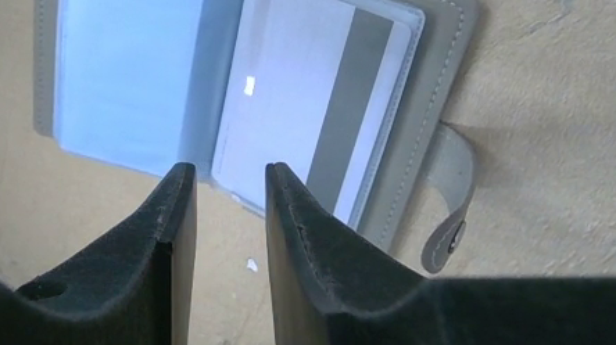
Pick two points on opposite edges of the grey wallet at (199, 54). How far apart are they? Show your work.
Actual size: about 16.6 cm
Edges: (36, 3), (461, 136)
Size in pixels = sqrt((461 - 36)^2 + (136 - 3)^2) = 445 px
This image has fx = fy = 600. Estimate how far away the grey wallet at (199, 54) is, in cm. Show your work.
Distance = focal length * actual size / size in pixels = 600 * 16.6 / 445 = 22.4 cm
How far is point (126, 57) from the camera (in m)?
0.218
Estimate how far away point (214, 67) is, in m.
0.217
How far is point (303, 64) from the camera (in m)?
0.201
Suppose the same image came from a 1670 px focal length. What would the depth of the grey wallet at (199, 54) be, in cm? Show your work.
Distance = focal length * actual size / size in pixels = 1670 * 16.6 / 445 = 62.3 cm
